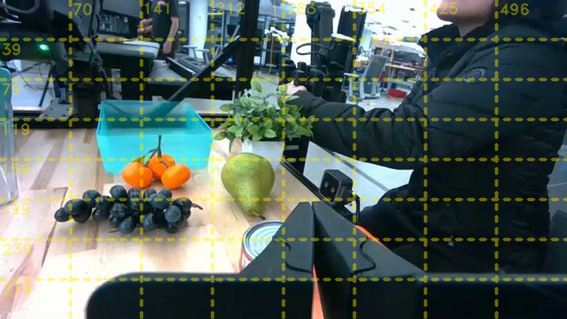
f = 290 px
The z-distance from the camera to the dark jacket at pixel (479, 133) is 0.426 metres.
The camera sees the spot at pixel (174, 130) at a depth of 0.711 metres.
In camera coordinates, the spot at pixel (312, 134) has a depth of 0.535 metres.
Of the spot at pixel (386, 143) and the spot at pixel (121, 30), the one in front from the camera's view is the spot at pixel (386, 143).
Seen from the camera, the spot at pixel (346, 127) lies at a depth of 0.511 metres.
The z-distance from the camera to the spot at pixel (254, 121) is 0.485 metres.
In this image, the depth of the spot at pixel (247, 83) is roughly 0.776 metres.
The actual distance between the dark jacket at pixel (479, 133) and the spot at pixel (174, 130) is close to 0.635 metres.
